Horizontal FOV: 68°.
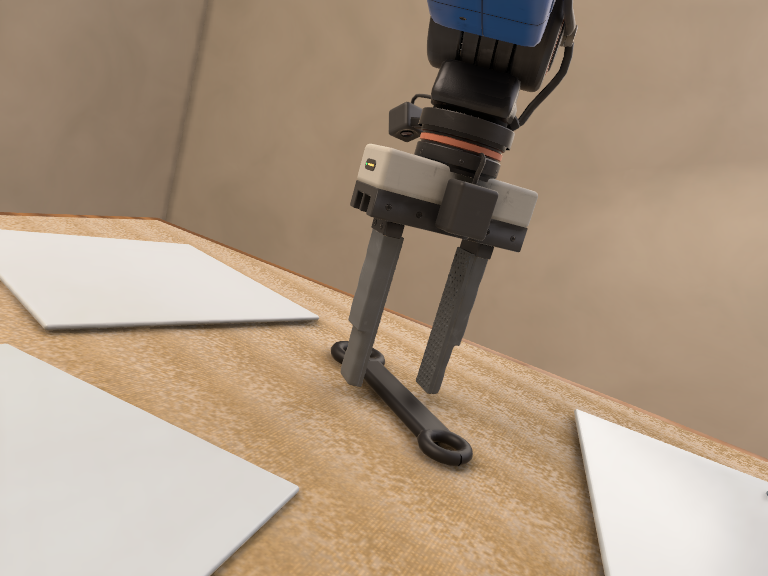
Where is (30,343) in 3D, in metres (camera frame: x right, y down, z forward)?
(-0.237, 0.037, 0.380)

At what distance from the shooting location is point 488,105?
0.380 meters

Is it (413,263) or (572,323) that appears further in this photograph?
(413,263)

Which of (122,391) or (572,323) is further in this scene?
(572,323)

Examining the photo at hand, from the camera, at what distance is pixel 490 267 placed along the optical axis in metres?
2.204

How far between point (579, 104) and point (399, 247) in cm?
186.0

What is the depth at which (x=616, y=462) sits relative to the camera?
0.436 meters

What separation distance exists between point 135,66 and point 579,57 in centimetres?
180.8

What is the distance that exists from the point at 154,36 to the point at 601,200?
77.98 inches

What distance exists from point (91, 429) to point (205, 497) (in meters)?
0.078

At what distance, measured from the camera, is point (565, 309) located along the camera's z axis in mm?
2102

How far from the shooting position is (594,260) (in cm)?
204.7

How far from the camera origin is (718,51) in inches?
72.35

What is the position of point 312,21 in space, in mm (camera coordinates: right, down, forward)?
(-307, -1143, 2430)

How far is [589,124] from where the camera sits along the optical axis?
201.5 cm

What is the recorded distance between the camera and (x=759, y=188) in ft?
5.983

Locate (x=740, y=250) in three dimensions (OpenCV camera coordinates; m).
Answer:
(1.170, -0.123, 1.859)

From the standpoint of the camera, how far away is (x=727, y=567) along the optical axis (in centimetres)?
33.6

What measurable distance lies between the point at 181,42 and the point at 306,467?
2.718m

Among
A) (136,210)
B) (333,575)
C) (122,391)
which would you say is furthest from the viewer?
(136,210)

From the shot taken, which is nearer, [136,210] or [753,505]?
[753,505]

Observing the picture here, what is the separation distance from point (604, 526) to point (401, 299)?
6.676ft

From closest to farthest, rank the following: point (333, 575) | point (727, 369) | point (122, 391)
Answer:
point (333, 575) < point (122, 391) < point (727, 369)
